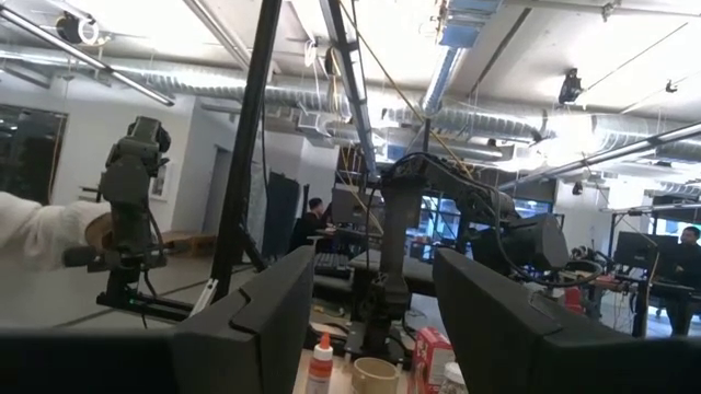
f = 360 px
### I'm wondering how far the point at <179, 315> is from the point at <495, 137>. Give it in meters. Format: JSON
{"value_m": 4.00}

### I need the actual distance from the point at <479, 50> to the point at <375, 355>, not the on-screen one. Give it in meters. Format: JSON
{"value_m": 3.14}

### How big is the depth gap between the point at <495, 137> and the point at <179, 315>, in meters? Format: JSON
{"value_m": 3.29}

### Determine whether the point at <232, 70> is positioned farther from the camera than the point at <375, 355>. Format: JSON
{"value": true}

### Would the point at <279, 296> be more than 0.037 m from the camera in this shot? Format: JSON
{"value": true}

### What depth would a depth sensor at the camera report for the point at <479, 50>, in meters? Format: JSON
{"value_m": 3.15}

